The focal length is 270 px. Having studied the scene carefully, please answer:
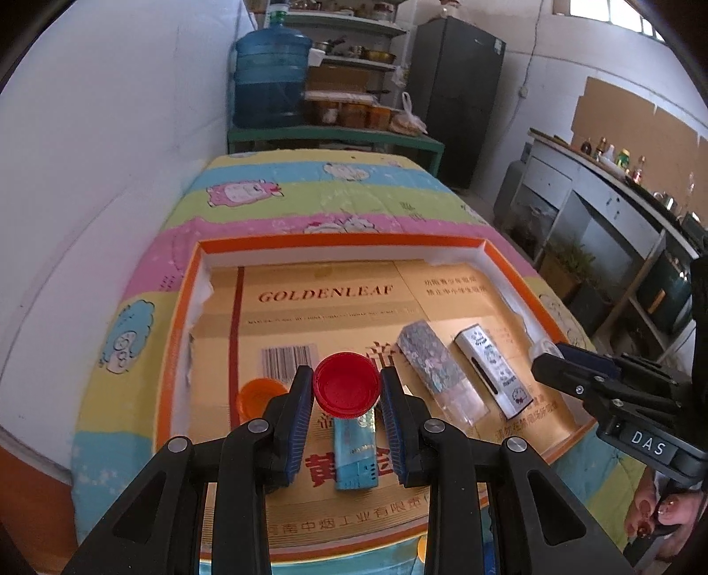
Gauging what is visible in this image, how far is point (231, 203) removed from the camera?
0.337 metres

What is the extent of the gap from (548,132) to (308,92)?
1702 mm

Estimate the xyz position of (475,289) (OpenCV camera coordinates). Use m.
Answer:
(0.130, -0.014, 0.259)

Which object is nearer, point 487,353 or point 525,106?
point 487,353

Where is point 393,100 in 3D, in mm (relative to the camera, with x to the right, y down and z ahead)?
(328, -1496, 1587)

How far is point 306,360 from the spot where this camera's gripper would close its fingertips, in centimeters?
5.0

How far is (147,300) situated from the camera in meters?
0.194

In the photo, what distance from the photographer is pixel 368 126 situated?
895 millimetres

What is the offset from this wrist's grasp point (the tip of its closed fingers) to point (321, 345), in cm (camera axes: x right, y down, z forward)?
(-1.8, -0.6, 5.3)

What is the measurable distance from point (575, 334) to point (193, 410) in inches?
14.67

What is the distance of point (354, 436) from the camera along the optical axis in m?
0.133

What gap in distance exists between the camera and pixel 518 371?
0.629ft

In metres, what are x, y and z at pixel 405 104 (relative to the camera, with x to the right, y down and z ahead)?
(0.215, -0.762, 0.830)

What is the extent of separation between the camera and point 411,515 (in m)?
0.113

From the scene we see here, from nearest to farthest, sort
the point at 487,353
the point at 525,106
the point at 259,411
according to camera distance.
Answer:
1. the point at 259,411
2. the point at 487,353
3. the point at 525,106

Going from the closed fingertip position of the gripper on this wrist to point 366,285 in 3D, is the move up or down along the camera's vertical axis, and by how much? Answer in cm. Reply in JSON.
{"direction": "up", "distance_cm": 5.0}

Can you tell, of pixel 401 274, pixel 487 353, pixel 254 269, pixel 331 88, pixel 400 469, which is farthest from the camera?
pixel 331 88

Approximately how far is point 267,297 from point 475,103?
2.244m

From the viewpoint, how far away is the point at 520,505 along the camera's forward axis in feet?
0.137

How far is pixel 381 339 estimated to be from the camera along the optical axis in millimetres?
195

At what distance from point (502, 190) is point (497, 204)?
0.112m

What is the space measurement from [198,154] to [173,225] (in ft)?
0.889

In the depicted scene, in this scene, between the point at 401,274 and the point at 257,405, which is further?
the point at 401,274

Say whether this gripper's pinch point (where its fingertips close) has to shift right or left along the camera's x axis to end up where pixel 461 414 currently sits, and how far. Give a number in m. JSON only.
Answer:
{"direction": "right", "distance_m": 0.068}

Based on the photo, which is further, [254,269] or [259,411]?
[254,269]

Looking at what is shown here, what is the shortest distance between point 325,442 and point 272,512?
2.04 inches

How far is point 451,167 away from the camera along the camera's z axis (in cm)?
192.3
